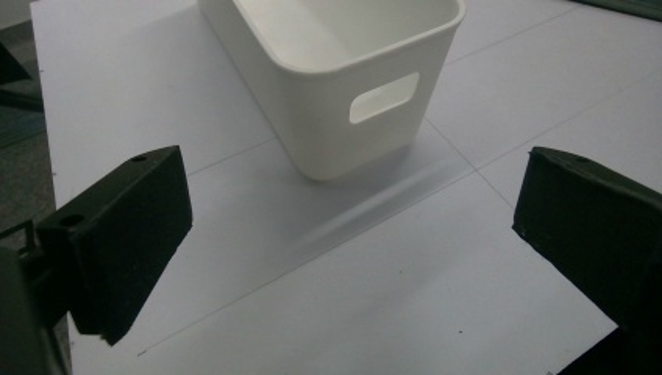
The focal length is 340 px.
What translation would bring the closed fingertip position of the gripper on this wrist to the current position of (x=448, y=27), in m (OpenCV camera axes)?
(0.048, -0.067, 0.043)

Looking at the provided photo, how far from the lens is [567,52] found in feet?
0.920

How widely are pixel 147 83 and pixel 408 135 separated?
21.7cm

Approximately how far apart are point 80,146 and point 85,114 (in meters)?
0.032

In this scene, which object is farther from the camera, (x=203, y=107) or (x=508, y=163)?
(x=203, y=107)

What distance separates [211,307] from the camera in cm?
18.1

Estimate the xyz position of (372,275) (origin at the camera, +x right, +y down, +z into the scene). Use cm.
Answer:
(2.3, 4.8, 18.7)

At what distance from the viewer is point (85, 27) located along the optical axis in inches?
12.84

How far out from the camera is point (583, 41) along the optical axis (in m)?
0.287

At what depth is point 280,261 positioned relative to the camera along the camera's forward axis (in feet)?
0.632

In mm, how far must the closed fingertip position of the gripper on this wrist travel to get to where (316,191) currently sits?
111

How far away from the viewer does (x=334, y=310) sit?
0.582ft

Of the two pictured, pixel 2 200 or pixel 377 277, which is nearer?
pixel 377 277

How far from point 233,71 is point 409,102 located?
0.543 ft

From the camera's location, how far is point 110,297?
0.063 meters

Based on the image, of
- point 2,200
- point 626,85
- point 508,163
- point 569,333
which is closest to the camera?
point 569,333

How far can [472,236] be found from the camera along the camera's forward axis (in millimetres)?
197

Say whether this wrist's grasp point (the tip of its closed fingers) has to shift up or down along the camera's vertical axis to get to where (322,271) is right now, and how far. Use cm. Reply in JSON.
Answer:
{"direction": "down", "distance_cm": 5.1}

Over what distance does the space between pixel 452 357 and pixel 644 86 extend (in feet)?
0.844

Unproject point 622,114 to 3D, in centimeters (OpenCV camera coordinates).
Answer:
(21.0, -5.3, 24.2)

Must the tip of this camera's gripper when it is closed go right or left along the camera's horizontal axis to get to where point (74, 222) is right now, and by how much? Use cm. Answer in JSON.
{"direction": "left", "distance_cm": 5.0}

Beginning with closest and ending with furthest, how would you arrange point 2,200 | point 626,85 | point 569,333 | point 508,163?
point 569,333
point 508,163
point 626,85
point 2,200

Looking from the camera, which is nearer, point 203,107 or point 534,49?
point 203,107

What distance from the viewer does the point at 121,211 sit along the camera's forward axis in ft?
0.214

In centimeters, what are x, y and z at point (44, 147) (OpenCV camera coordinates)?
(-96.6, -13.5, 113.2)

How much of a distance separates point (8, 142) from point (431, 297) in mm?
1522

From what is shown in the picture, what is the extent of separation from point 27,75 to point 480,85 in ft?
4.509
